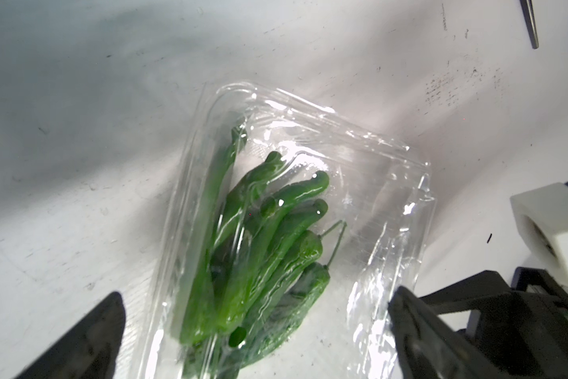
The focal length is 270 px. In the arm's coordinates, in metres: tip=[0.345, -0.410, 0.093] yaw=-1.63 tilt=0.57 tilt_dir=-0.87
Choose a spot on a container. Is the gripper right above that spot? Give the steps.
Container: pixel (335, 357)
Spot straight below the gripper: (217, 253)
Gap right in the image ~ 0.108 m
Gap up in the image ~ -0.116 m
Image right, in the arm's axes = (cos(yaw), sin(yaw)) = (cos(-1.63), sin(-1.63)) = (-0.059, -0.998)
Image up, in the arm's axes = (-sin(yaw), cos(yaw)) = (0.998, -0.059)
Move = gap right * image right + gap up * image up = 0.108 * (-0.059, -0.998) + (-0.116) * (0.998, -0.059) = (-0.122, -0.101) m
New position = tip + move = (0.345, -0.410) + (-0.122, -0.101) = (0.223, -0.511) m
Length of the move = sqrt((-0.122)**2 + (-0.101)**2) = 0.158 m
Lined up (within 0.02 m)? 0.158 >= 0.02, so no
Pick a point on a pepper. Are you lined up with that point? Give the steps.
Pepper: pixel (252, 242)
Spot straight below the gripper: (217, 253)
Gap right in the image ~ 0.017 m
Gap up in the image ~ 0.004 m
Image right, in the arm's axes = (cos(yaw), sin(yaw)) = (cos(-1.63), sin(-1.63)) = (-0.059, -0.998)
Image up, in the arm's axes = (-sin(yaw), cos(yaw)) = (0.998, -0.059)
Move = gap right * image right + gap up * image up = 0.017 * (-0.059, -0.998) + 0.004 * (0.998, -0.059) = (0.003, -0.017) m
New position = tip + move = (0.345, -0.410) + (0.003, -0.017) = (0.348, -0.427) m
Length of the move = sqrt(0.003**2 + (-0.017)**2) = 0.017 m
Lined up (within 0.02 m)? 0.017 < 0.02, so yes
